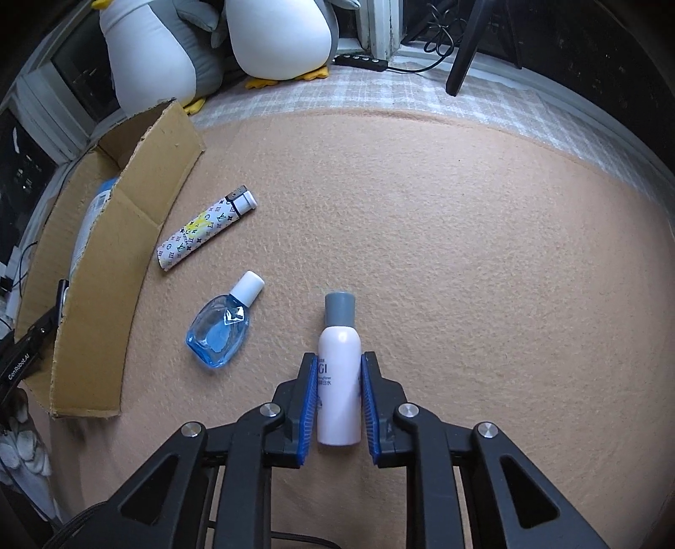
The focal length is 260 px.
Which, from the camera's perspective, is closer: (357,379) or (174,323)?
(357,379)

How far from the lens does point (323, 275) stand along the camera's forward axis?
0.478 ft

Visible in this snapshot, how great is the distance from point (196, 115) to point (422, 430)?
37.4 centimetres

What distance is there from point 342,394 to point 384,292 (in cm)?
5.9

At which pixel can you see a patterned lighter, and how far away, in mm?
(207, 230), 154 mm

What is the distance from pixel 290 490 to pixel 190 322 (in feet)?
0.380

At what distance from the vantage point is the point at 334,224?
15.6cm

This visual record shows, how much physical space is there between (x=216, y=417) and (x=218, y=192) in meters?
0.160

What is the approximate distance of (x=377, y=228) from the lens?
152mm

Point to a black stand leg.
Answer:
[464,47]

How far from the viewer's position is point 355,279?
0.143 metres

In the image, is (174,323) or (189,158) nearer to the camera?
(174,323)

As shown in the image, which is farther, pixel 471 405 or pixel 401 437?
pixel 471 405

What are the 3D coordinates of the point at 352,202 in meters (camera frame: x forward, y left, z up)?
(0.160, -0.009, 0.059)

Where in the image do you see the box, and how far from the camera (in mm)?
(114,270), 125 mm

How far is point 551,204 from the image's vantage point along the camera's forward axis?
0.147 m

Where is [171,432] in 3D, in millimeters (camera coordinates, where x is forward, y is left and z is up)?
(124, 105, -87)

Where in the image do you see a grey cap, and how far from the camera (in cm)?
[340, 310], 12.2 cm

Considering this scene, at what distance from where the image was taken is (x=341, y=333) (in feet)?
0.376

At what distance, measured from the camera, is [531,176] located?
0.157 m

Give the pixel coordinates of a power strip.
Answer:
(363, 63)

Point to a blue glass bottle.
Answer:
(224,327)

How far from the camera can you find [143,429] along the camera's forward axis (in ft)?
0.411
